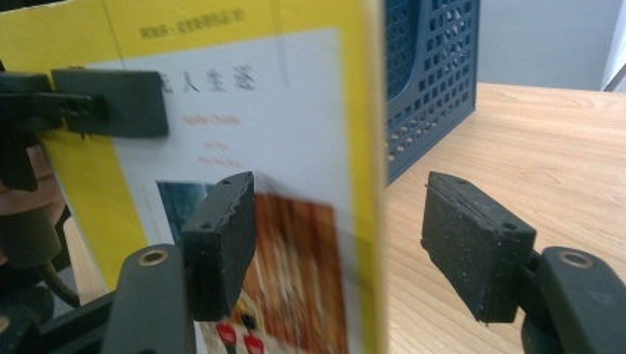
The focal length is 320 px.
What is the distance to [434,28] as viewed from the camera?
12.89 inches

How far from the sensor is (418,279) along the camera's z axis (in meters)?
0.244

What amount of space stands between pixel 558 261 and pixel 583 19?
1.768 meters

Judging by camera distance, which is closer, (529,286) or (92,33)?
(529,286)

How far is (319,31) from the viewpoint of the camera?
0.083 metres

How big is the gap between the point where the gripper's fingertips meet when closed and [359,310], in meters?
0.042

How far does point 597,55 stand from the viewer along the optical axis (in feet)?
4.510

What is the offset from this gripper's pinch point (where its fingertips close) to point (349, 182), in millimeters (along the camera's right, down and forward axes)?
(2, -5, -17)

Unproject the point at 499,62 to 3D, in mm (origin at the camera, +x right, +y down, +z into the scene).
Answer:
(918, -559, 1562)

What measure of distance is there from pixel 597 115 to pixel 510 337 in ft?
1.039

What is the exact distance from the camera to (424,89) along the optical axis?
1.129 ft

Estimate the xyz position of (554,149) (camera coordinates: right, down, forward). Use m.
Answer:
(0.254, -0.028, 0.335)

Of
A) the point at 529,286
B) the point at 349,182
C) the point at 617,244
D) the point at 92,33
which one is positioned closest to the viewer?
the point at 529,286

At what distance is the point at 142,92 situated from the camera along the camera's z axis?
113mm

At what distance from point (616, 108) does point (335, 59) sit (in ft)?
1.490

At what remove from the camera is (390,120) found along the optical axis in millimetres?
321

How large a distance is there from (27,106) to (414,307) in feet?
0.794

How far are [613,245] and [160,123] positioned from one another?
30.4 centimetres

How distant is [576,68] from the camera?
143.1 cm

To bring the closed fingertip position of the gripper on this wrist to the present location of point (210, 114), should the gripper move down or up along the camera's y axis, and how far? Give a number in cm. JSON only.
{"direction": "up", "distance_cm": 2.8}

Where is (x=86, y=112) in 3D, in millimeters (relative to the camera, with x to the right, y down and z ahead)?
(-84, -24, 119)

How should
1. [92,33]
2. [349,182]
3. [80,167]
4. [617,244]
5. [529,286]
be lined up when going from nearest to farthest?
[529,286], [349,182], [92,33], [80,167], [617,244]

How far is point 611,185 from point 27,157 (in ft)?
1.345

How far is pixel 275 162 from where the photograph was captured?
105 mm

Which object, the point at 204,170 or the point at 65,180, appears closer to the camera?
the point at 204,170

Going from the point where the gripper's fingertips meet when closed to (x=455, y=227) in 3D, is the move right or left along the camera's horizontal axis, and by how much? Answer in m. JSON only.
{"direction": "right", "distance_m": 0.028}

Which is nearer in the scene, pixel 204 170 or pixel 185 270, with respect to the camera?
pixel 185 270
